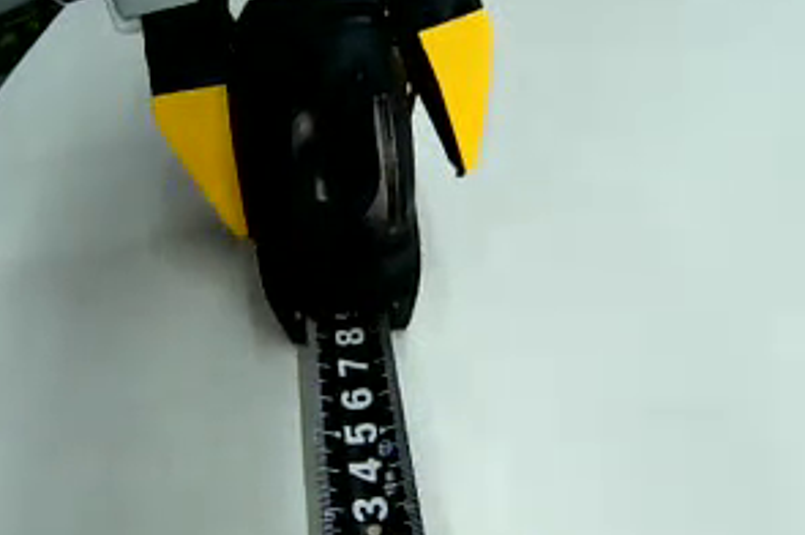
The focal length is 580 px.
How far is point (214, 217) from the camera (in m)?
0.21
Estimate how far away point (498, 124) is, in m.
0.23
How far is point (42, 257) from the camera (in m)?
0.20
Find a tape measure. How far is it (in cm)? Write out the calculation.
Pixel: (369, 511)
Edges: (316, 487), (414, 474)
Size in pixels = sqrt((414 - 316)**2 + (487 - 474)**2) = 99 px
Real size ~ 2.3 cm
Distance from the camera = focal length * real size / size in pixels = 580 * 2.3 / 99 = 13.5 cm
